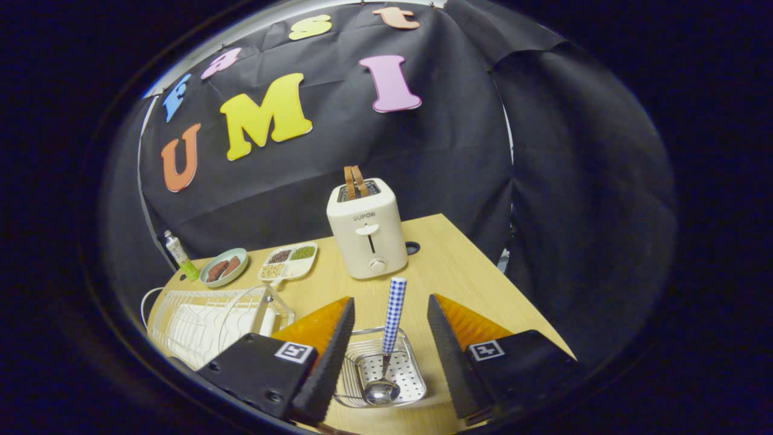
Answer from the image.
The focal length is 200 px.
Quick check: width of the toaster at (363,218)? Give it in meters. 0.123 m, roughly.
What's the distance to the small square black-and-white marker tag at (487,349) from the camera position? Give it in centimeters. Estimated at 5.9 cm.
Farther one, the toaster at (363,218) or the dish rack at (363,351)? The toaster is farther.
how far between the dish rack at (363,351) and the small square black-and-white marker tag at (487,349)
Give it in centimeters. I'd say 21.6 cm.
